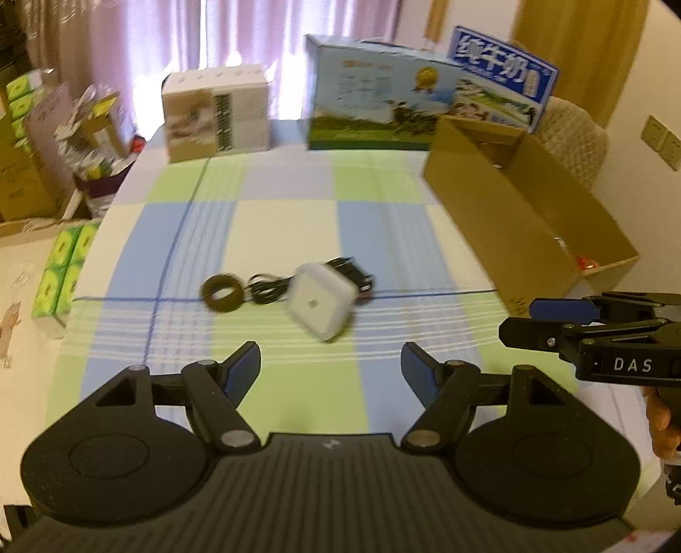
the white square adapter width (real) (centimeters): 6.7
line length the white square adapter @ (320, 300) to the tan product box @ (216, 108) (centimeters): 35.9
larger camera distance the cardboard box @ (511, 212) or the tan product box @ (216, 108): tan product box
